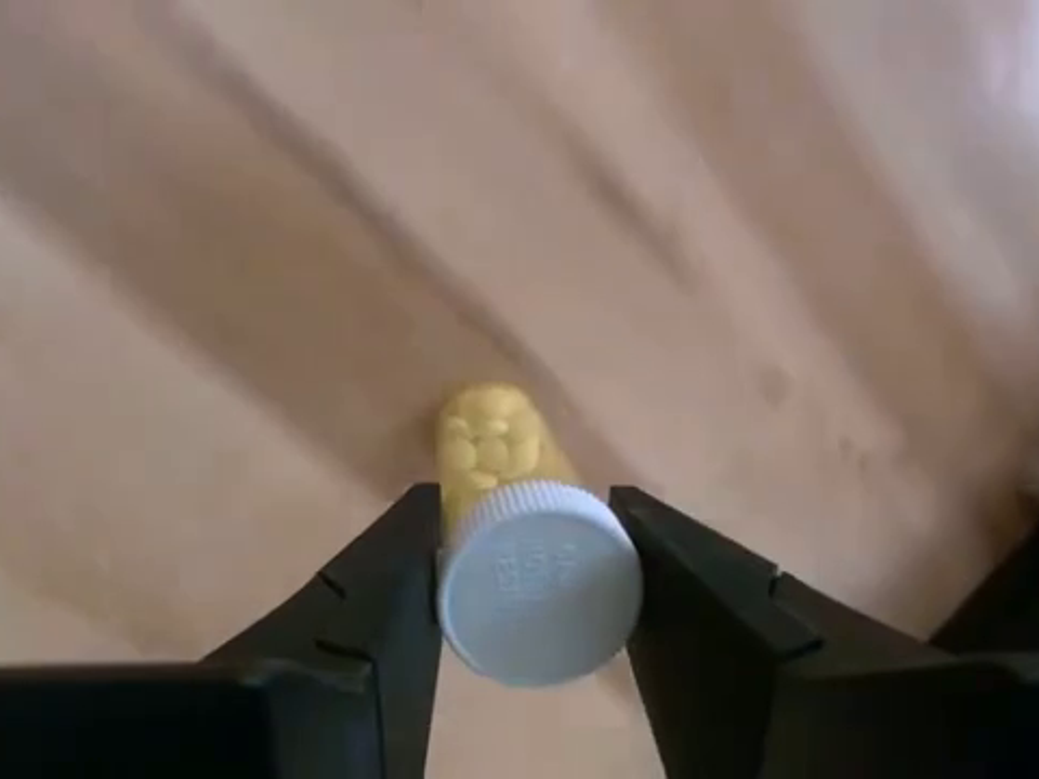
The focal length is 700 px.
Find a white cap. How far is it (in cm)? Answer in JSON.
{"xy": [540, 587], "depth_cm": 8.4}
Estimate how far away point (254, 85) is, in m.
0.121
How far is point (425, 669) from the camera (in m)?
0.083
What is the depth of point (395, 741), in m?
0.067
